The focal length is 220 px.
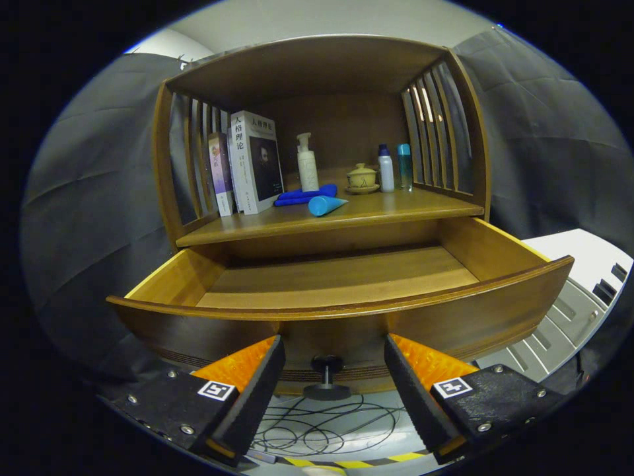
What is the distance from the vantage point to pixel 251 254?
473 millimetres

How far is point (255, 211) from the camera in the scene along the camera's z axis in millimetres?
446

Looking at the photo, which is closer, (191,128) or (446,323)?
(446,323)

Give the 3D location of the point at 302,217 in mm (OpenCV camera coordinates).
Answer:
(-23, -39, 353)

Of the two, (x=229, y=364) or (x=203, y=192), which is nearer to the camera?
(x=229, y=364)

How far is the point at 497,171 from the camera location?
767mm

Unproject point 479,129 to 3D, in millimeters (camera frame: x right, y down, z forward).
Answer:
(245, -198, 219)

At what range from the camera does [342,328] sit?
0.400 feet

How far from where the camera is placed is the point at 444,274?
0.310 meters

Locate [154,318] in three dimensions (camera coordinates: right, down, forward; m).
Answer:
(-0.148, 0.080, 0.139)

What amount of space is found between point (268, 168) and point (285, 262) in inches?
10.29

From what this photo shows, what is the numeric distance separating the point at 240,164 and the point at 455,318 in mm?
463

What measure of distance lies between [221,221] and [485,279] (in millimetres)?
508

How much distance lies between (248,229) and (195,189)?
0.660 feet

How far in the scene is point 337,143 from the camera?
586 millimetres

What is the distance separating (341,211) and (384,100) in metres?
0.502

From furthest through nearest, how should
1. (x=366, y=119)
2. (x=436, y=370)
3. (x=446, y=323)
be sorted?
(x=366, y=119) > (x=446, y=323) > (x=436, y=370)

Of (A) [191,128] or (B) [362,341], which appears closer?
(B) [362,341]

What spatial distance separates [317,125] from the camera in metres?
0.571

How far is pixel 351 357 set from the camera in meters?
0.129

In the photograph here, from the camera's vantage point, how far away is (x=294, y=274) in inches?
15.41

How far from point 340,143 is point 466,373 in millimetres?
657

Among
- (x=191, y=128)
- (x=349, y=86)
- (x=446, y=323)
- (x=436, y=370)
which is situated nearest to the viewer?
(x=436, y=370)
